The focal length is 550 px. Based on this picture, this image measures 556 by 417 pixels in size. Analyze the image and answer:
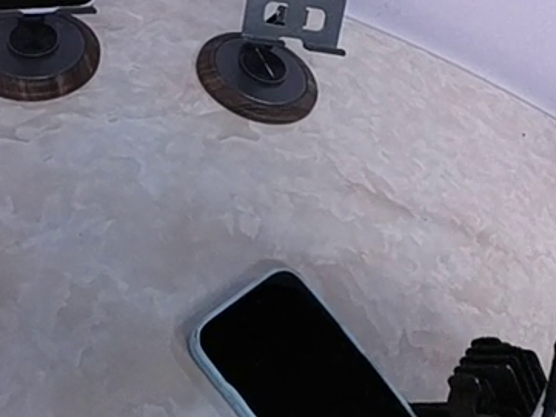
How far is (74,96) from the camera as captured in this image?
1.088 feet

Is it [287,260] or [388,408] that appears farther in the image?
[287,260]

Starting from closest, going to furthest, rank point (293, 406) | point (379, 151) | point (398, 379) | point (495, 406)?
point (495, 406) → point (293, 406) → point (398, 379) → point (379, 151)

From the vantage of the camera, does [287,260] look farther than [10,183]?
Yes

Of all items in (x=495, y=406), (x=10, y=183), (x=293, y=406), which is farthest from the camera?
(x=10, y=183)

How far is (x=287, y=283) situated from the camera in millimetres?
299

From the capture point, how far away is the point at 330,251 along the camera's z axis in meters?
0.338

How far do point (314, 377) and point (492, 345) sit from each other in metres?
0.118

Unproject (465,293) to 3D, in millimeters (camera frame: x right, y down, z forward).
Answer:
(133, 57, 365)

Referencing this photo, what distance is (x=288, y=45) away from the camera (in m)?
0.441

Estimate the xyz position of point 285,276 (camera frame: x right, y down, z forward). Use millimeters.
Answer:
(4, 38, 302)

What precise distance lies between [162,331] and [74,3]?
0.192 meters

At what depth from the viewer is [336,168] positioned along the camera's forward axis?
38.1 cm

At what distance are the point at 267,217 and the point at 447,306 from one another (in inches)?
5.35

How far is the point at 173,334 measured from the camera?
269 mm

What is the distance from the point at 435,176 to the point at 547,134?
217mm

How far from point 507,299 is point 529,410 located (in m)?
0.232

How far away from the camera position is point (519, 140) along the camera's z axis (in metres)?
0.509

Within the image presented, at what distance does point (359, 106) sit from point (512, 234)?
0.162 meters

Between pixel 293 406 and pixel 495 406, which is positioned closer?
pixel 495 406

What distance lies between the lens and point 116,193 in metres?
0.303

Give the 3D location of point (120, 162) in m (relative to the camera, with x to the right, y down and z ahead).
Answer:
(-0.093, -0.029, 0.317)

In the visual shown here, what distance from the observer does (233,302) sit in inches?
11.06
